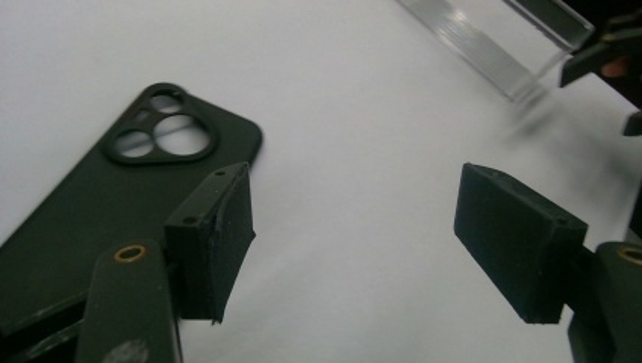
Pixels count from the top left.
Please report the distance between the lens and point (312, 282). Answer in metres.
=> 0.181 m
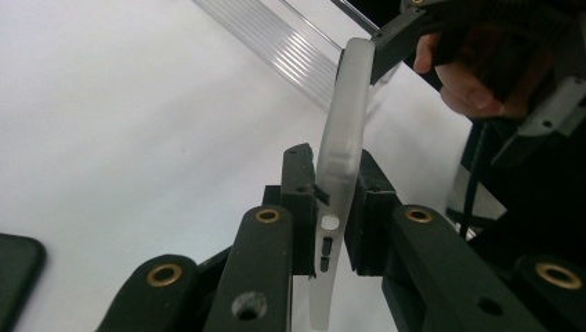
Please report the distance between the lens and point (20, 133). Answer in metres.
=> 0.203 m
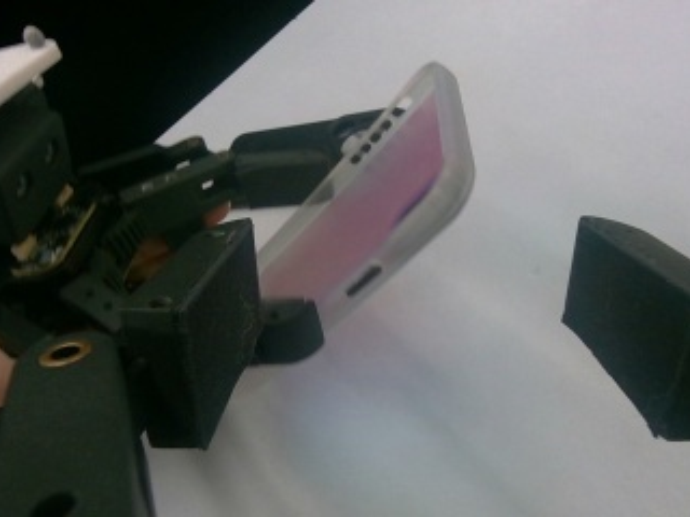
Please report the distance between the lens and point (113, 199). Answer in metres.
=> 0.194 m
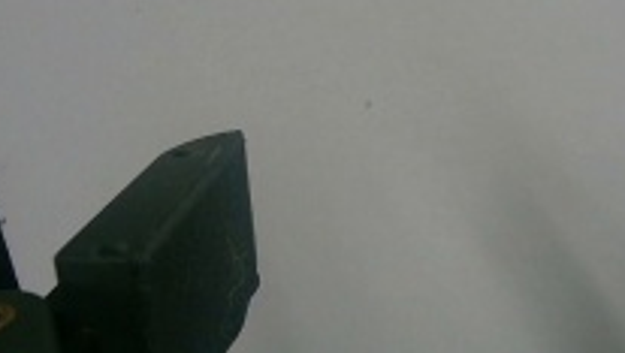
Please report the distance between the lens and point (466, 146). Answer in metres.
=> 0.171 m
